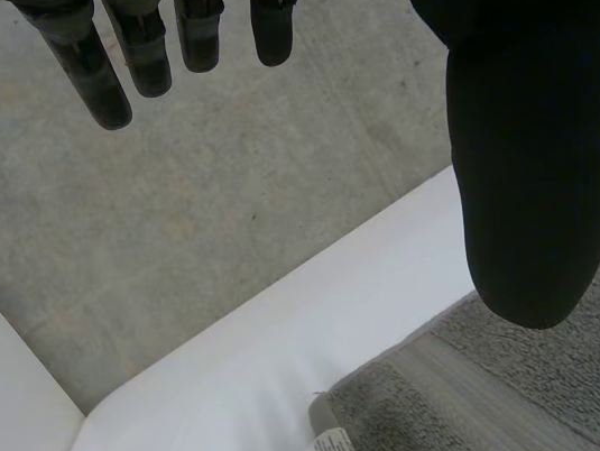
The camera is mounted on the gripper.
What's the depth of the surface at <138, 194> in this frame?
approximately 0.614 meters
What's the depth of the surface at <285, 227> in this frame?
approximately 0.668 meters
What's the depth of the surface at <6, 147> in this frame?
approximately 0.568 meters
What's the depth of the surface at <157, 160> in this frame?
approximately 0.616 meters
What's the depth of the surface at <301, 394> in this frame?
approximately 0.362 meters
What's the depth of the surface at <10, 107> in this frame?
approximately 0.565 meters
